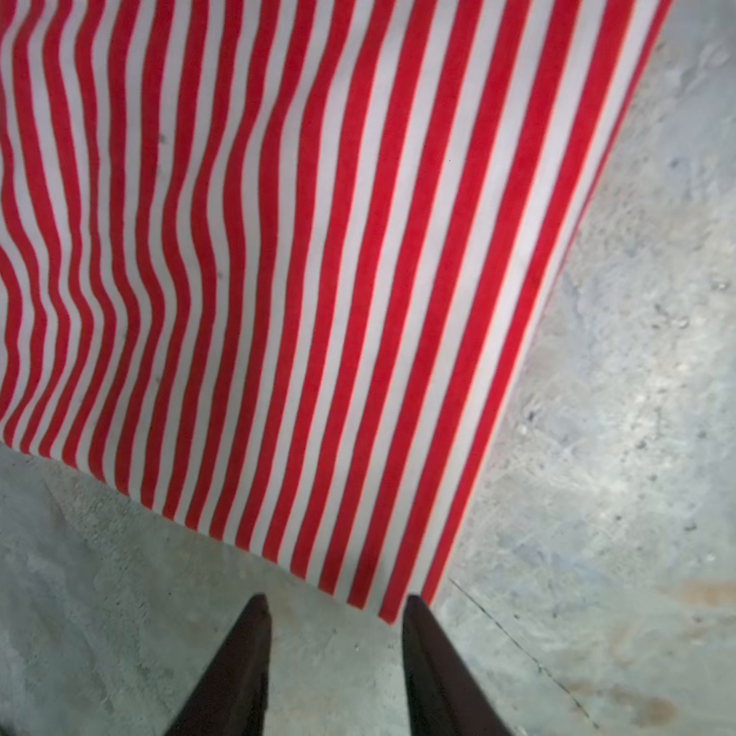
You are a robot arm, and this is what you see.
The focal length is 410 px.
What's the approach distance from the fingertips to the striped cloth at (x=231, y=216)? 6.4 cm
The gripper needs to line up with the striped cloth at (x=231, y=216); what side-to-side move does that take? left: 3.1 cm
